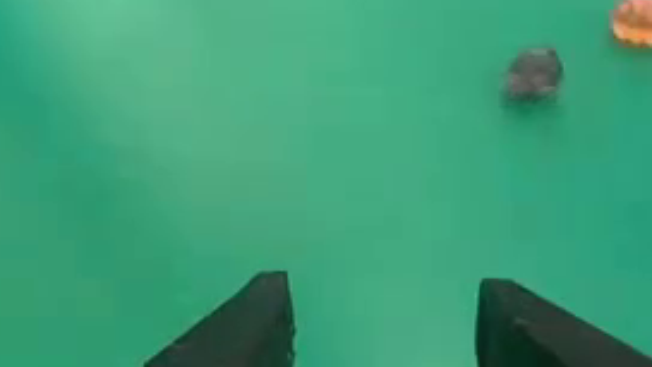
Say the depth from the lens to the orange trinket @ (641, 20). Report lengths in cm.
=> 33.4 centimeters
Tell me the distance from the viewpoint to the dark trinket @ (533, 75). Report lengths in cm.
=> 32.2 centimeters
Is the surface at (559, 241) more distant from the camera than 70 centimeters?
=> no
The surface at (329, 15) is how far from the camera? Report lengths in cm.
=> 36.6 centimeters
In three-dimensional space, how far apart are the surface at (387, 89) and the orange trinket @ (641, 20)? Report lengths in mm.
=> 113 millimeters
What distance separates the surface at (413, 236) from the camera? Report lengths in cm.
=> 29.5 centimeters
